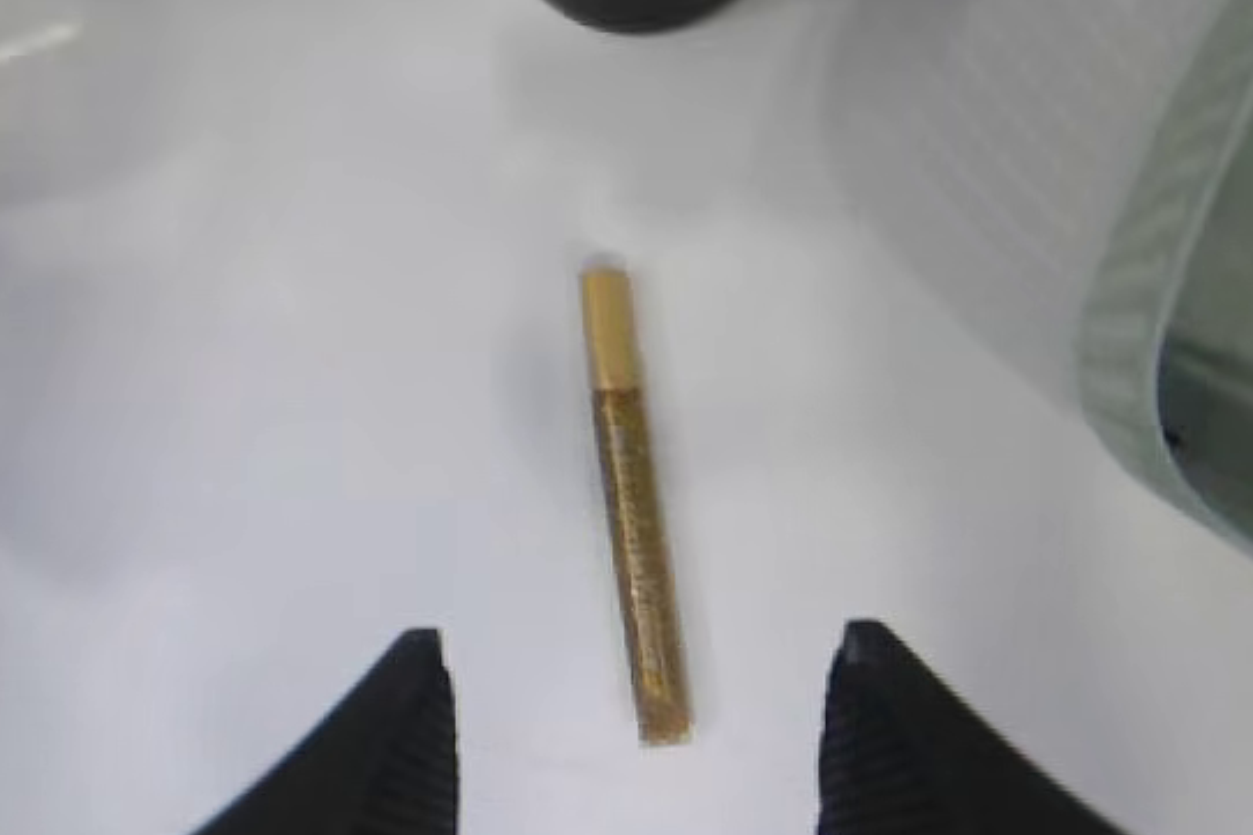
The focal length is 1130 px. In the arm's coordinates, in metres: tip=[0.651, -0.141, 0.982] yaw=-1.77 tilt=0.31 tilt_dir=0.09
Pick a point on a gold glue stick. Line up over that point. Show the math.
Gold glue stick: at (634, 519)
Going straight down, the gripper lands at: (682, 425)
Gap right in the image ≈ -0.012 m
Gap up in the image ≈ -0.024 m
Image right, in the arm's axes = (cos(yaw), sin(yaw)) = (cos(-1.77), sin(-1.77)) = (-0.198, -0.980)
Image up, in the arm's axes = (-sin(yaw), cos(yaw)) = (0.980, -0.198)
Move = gap right · image right + gap up · image up = -0.012 · (-0.198, -0.980) + (-0.024) · (0.980, -0.198) = (-0.021, 0.017) m
Target = tip + move = (0.651, -0.141) + (-0.021, 0.017) = (0.630, -0.124) m
Distance to move = √((-0.021)² + 0.017²) = 0.027 m
Lined up to begin with (within 0.02 m)? 0.027 ≥ 0.02, so no
